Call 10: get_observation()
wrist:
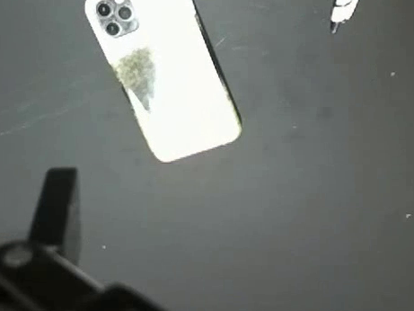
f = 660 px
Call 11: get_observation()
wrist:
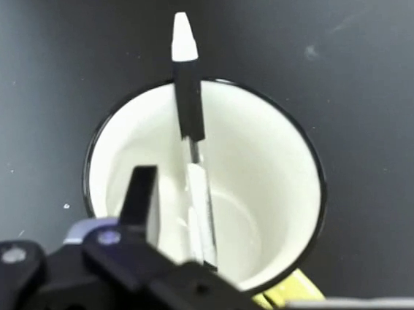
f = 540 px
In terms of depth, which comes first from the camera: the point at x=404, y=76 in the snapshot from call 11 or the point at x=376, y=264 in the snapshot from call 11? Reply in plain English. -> Going with the point at x=376, y=264 in the snapshot from call 11.
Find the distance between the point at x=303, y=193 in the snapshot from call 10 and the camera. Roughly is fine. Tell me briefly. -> Roughly 56 cm from the viewpoint.
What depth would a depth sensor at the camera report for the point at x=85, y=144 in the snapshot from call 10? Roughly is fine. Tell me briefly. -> Roughly 54 cm from the viewpoint.
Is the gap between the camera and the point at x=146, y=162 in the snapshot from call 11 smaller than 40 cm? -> yep
